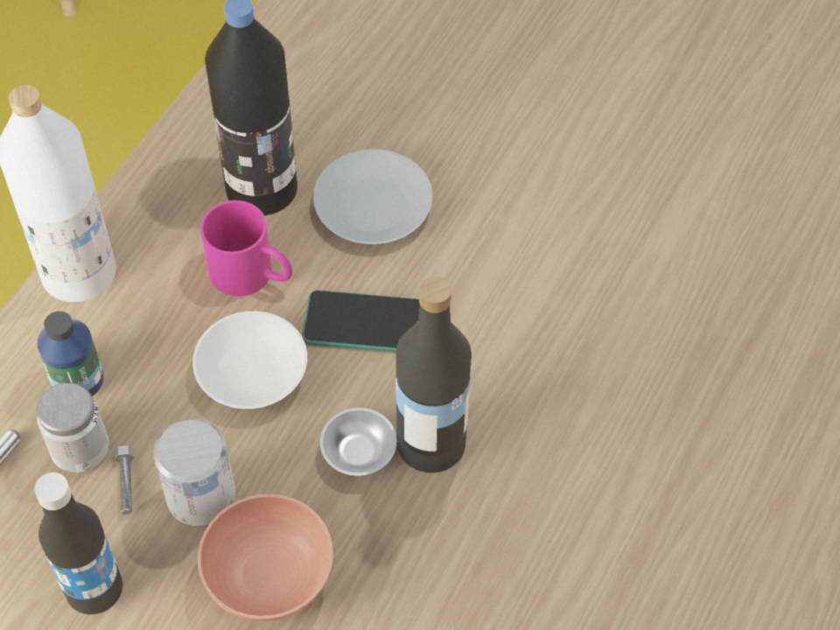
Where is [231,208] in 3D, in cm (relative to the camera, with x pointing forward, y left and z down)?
(179.7, 21.7, -12.2)

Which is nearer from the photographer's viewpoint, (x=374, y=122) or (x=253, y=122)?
(x=253, y=122)

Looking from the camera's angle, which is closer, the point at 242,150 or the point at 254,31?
the point at 254,31

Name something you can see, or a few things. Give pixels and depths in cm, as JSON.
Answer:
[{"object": "bottle", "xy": [77, 548], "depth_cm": 148.5}]

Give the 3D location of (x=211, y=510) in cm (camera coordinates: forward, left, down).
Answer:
(163.4, 21.8, 20.5)

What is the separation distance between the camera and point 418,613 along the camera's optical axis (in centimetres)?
160.9

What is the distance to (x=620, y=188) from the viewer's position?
1.911 meters

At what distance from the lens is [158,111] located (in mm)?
3074

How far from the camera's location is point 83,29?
10.472ft

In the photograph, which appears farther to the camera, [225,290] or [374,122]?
[374,122]

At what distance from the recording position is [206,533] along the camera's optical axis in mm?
1602

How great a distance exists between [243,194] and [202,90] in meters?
0.210

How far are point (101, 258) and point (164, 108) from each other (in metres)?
1.351

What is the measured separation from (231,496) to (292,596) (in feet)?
0.416

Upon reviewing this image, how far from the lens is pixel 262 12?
206.6 centimetres

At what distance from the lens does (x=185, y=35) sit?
10.448 ft

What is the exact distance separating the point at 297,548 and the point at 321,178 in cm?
47.9

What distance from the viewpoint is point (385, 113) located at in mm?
1974
